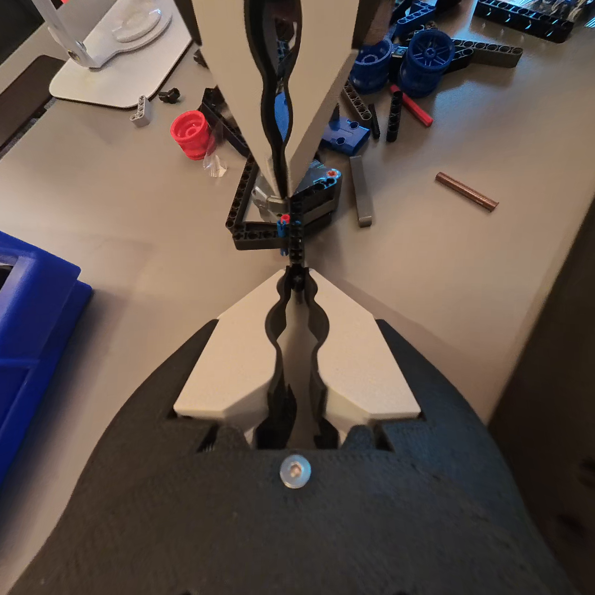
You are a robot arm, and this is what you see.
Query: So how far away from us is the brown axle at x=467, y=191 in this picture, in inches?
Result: 6.0
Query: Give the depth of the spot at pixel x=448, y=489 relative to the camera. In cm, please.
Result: 4.7
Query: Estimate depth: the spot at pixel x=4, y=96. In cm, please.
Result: 32.2
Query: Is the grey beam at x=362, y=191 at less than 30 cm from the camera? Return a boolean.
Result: true
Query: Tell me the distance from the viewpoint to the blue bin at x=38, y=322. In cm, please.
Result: 14.8
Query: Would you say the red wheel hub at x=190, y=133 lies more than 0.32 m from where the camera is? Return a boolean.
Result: false
